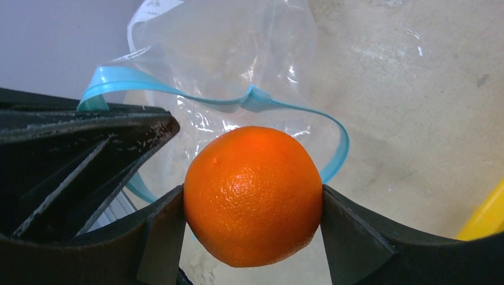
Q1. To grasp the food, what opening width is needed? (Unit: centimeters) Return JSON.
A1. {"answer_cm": 6.8}

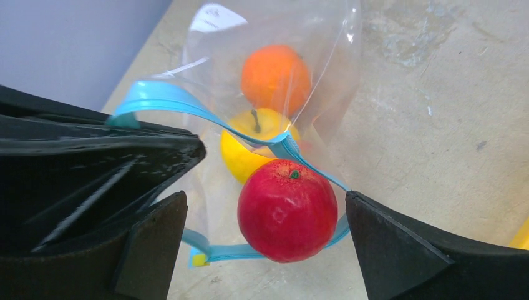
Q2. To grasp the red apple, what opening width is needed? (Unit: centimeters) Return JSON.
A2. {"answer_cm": 7.1}

